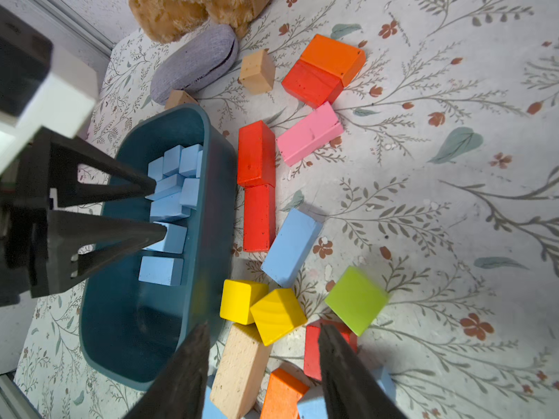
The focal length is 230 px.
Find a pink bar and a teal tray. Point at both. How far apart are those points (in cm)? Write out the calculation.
Pink bar: pixel (319, 128), depth ≈ 21.7 cm
Teal tray: pixel (137, 320), depth ≈ 28.4 cm
Offset across the image ≈ 28.4 cm
Depth offset = 28.4 - 21.7 = 6.7 cm
Straight-line distance = √(offset across the image² + depth offset²) = √(28.4² + 6.7²) = 29.2 cm
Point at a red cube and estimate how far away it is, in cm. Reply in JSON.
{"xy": [310, 364], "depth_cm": 16.0}
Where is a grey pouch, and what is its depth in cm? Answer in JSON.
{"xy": [195, 66], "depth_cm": 31.1}
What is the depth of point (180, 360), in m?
0.07
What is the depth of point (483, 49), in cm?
17.8
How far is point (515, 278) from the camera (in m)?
0.14
